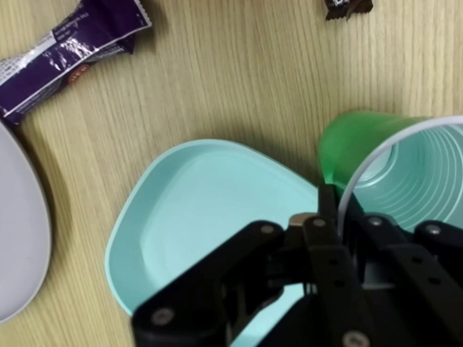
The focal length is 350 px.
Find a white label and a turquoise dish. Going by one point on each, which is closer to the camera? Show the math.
White label: at (0, 73), depth ≈ 25.5 cm
Turquoise dish: at (212, 187), depth ≈ 28.3 cm
Depths: 25.5 < 28.3
Answer: white label
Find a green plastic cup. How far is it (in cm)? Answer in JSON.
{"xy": [450, 170], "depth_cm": 19.2}
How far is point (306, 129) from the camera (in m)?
0.262
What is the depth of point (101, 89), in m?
0.272
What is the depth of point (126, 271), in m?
0.296
